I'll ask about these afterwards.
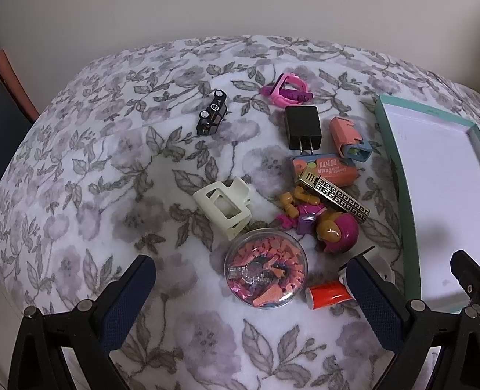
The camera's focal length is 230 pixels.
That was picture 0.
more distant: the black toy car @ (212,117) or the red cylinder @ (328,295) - The black toy car
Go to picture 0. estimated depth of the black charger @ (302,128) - 25 cm
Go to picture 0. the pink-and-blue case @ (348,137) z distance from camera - 22 cm
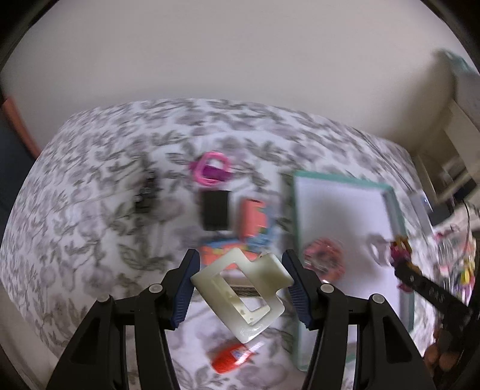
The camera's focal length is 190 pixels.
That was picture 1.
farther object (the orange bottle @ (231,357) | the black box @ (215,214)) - The black box
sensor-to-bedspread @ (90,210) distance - 26 cm
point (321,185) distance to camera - 31 cm
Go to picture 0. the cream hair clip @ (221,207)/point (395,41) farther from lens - Point (395,41)
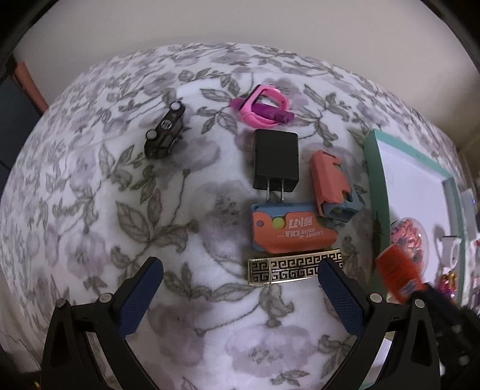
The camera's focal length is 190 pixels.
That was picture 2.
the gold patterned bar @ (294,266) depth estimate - 14 cm
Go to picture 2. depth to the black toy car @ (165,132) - 17 cm
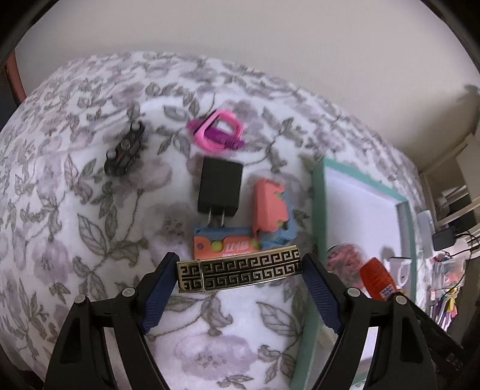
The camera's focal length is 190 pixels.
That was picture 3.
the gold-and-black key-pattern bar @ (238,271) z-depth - 11 cm
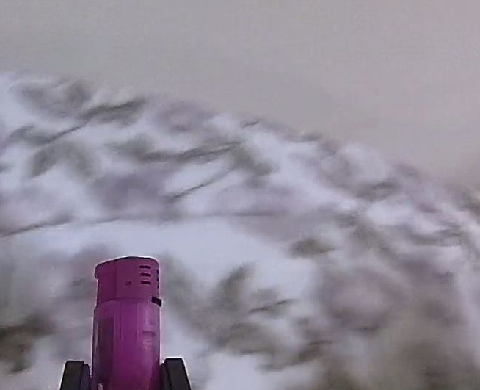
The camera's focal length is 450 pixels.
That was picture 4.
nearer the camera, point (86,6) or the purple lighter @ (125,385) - The purple lighter @ (125,385)
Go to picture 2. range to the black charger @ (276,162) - 15 cm
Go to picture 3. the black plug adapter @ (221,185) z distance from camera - 17 cm
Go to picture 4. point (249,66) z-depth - 35 cm
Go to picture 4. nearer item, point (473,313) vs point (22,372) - Point (22,372)
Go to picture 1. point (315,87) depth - 37 cm
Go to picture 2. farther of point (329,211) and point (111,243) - Point (111,243)
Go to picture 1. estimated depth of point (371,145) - 38 cm
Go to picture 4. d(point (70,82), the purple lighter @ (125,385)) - 28 cm
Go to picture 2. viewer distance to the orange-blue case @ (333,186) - 13 cm
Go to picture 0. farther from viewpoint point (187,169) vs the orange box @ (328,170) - Point (187,169)
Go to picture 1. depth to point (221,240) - 24 cm
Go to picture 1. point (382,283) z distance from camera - 22 cm
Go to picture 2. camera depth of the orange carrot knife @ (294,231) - 14 cm
